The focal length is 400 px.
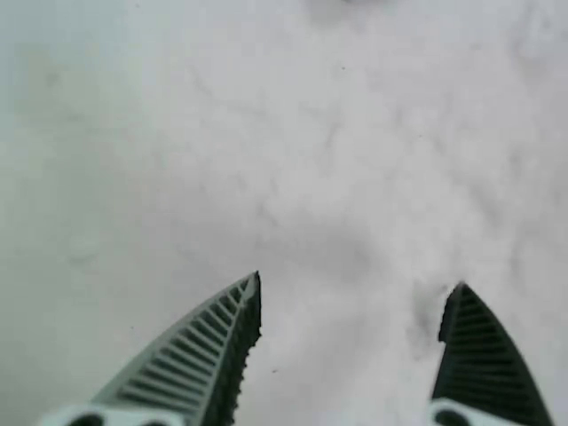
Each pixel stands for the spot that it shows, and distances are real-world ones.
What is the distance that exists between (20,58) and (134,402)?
15.3 cm

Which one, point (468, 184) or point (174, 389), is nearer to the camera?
point (174, 389)

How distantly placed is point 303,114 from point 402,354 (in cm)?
9.9

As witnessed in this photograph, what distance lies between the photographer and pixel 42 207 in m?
0.164

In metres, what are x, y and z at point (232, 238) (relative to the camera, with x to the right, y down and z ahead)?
(-0.020, 0.010, 0.158)

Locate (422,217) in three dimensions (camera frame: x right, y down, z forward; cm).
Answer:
(5.3, 0.2, 15.2)

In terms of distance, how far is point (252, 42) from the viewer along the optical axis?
0.511ft

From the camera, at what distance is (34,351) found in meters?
0.165

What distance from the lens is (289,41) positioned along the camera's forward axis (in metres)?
0.155

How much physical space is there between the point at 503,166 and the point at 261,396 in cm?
12.7

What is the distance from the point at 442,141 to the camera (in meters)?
0.151

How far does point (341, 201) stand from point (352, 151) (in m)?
0.020

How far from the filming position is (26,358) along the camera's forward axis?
6.49 inches

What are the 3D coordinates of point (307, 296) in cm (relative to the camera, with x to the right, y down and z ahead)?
(0.9, 3.2, 15.6)

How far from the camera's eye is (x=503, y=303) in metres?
0.150

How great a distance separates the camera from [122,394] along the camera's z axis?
3.15 inches

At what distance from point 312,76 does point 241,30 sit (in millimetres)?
33

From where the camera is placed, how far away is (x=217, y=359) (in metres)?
0.092

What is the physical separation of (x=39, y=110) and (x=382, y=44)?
13.8 cm

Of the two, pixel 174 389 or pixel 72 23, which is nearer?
pixel 174 389
